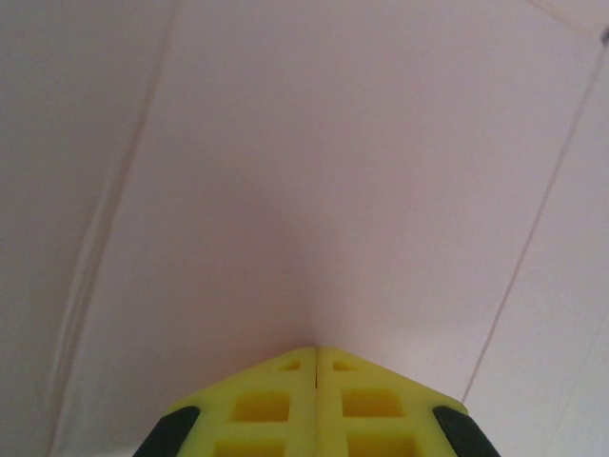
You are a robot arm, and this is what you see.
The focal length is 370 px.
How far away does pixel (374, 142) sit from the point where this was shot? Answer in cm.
9.0
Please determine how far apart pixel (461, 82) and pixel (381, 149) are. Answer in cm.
2.7
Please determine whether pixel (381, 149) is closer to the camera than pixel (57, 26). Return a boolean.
False
